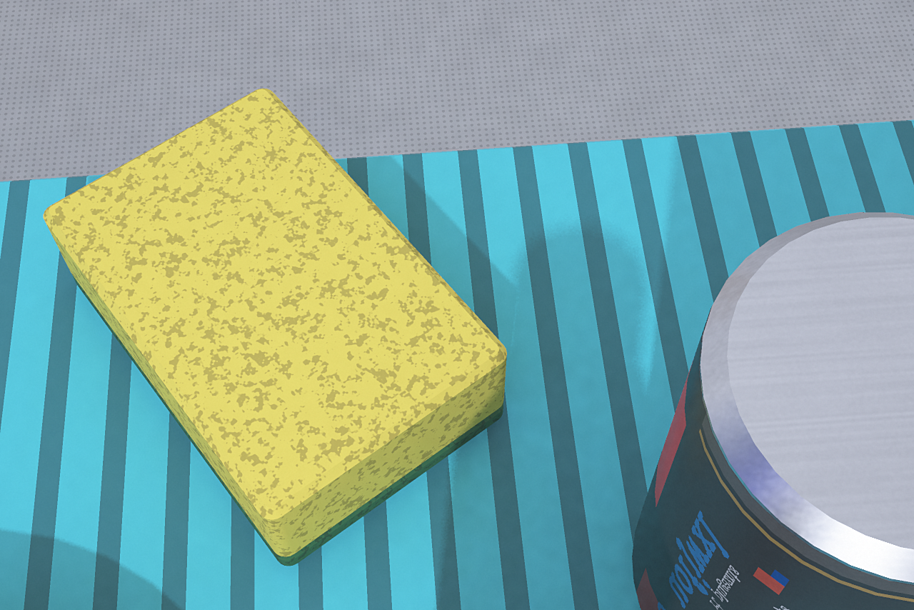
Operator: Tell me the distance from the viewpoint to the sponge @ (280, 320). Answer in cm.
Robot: 30.6 cm
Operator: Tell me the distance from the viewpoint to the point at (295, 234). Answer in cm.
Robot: 32.0 cm
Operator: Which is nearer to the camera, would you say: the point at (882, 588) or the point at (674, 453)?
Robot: the point at (882, 588)
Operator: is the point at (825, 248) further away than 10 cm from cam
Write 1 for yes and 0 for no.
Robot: 1
